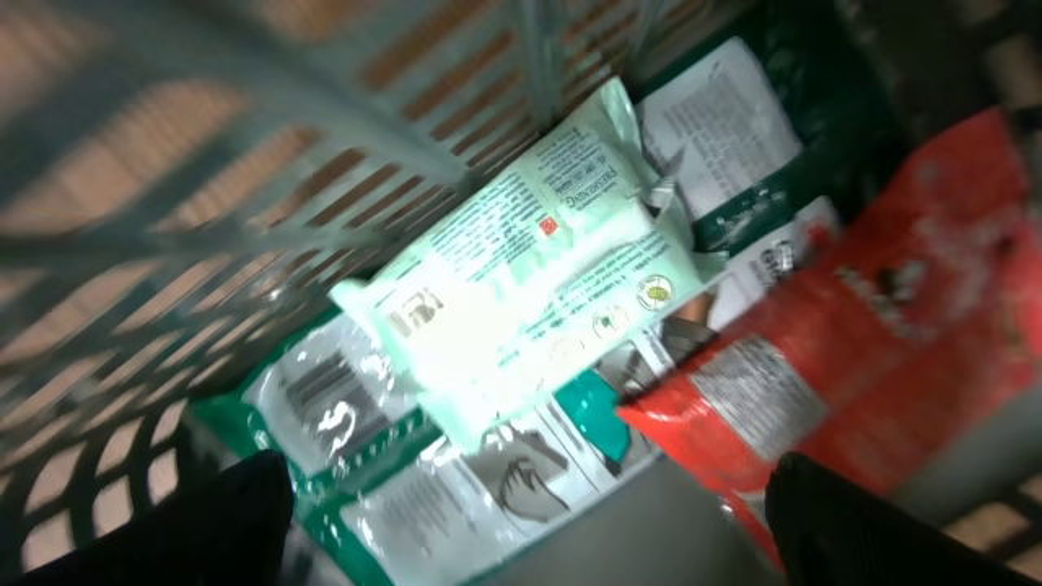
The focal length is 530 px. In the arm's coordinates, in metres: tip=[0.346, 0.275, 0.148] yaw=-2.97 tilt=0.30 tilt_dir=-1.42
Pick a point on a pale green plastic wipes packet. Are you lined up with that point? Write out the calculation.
Pale green plastic wipes packet: at (547, 269)
Spot straight below the gripper: (520, 342)
Offset right in the picture ~ 0.009 m
Offset up in the picture ~ 0.027 m
Picture right, in the arm's axes = (cos(yaw), sin(yaw)) = (cos(-2.97), sin(-2.97)) = (-0.985, -0.171)
Picture up, in the arm's axes = (-sin(yaw), cos(yaw)) = (0.171, -0.985)
Move = offset right * picture right + offset up * picture up = 0.009 * (-0.985, -0.171) + 0.027 * (0.171, -0.985) = (-0.004, -0.028) m
Goal = tip + move = (0.346, 0.275) + (-0.004, -0.028) = (0.342, 0.247) m
Length of the move = sqrt((-0.004)**2 + (-0.028)**2) = 0.028 m
Lined up (within 0.02 m)? 0.028 >= 0.02, so no
